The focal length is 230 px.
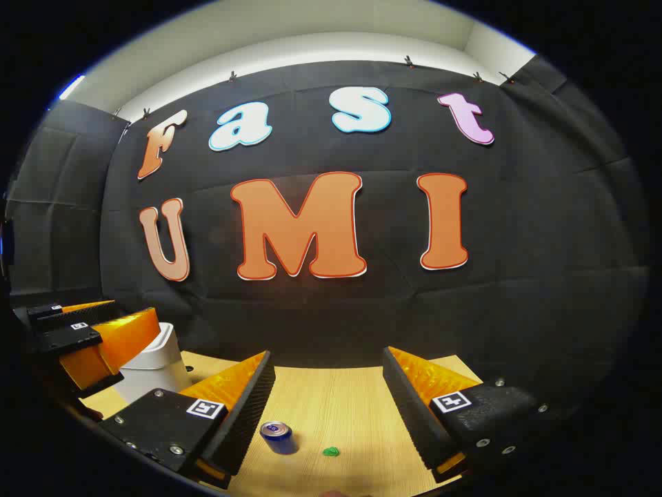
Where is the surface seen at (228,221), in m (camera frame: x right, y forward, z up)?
(-0.297, 0.585, 0.090)

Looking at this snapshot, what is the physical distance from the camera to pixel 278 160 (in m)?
0.57

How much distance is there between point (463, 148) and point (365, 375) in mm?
869

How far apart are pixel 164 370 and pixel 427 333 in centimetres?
71.3

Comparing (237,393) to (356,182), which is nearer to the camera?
(237,393)

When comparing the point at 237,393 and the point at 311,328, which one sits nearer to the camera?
the point at 237,393

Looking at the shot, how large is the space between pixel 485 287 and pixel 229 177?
2.907 ft

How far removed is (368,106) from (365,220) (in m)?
0.43

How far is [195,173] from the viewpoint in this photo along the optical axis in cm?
59.4

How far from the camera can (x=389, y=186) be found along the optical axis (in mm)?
550

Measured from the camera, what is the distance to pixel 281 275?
0.59m

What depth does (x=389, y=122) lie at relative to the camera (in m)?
0.55

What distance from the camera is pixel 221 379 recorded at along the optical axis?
0.312 feet

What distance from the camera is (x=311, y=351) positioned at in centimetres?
62.4

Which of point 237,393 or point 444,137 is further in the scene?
point 444,137

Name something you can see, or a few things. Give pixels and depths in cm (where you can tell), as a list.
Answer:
- bin [156, 369]: 25.6 cm
- can [278, 435]
- light wooden table [346, 407]: 42.8 cm
- paper [329, 452]

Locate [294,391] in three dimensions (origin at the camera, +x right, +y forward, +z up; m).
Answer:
(-0.102, 0.507, -0.471)

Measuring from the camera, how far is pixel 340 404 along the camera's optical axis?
0.44 m
